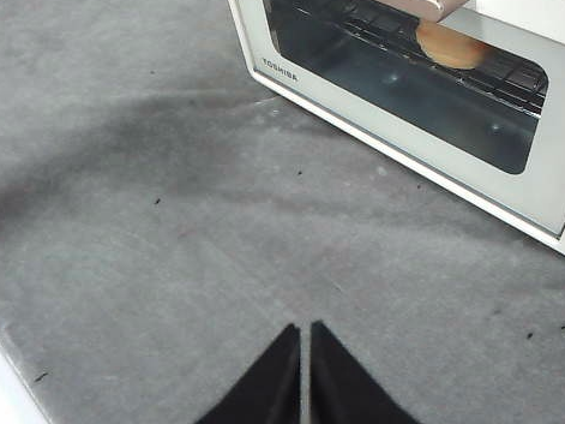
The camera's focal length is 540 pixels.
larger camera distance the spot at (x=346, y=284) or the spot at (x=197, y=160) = spot at (x=197, y=160)
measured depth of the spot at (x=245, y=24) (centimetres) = 45.7
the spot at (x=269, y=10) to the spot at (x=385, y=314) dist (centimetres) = 25.1
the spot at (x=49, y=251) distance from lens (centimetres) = 45.2
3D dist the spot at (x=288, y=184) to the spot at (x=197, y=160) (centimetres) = 9.0
